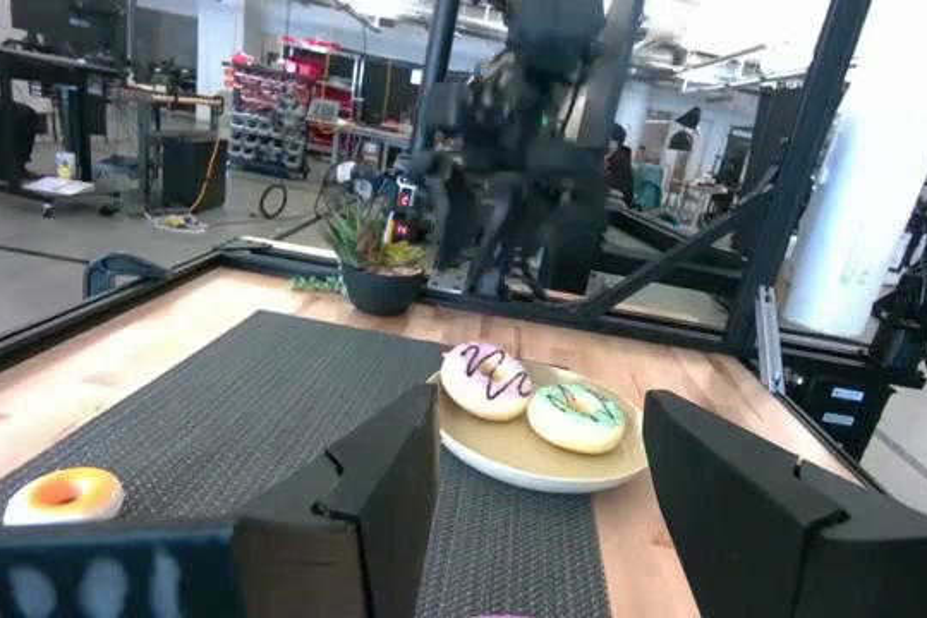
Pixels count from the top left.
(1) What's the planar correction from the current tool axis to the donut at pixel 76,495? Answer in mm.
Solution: Left by 221 mm; down by 122 mm
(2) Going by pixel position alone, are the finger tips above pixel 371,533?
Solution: Yes
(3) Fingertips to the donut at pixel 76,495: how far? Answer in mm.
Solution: Approx. 284 mm
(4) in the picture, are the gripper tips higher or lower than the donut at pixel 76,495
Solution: Higher
